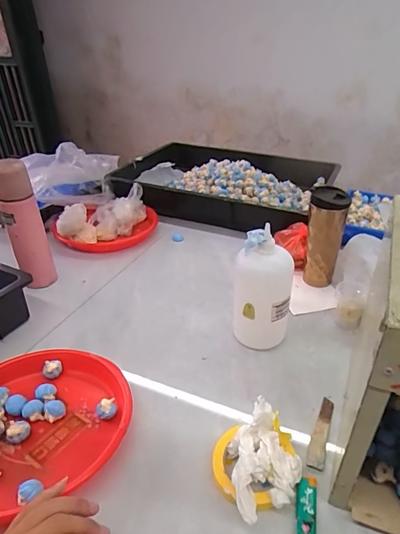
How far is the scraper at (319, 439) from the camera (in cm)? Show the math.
Edges: (325, 397), (314, 469)
Real size ≈ 10.3 cm
Size in pixels = sqrt((325 - 314)^2 + (469 - 397)^2) = 73 px
Focal length ≈ 390 px
Depth = focal length * real size / size in pixels = 390 * 10.3 / 73 = 55.0 cm
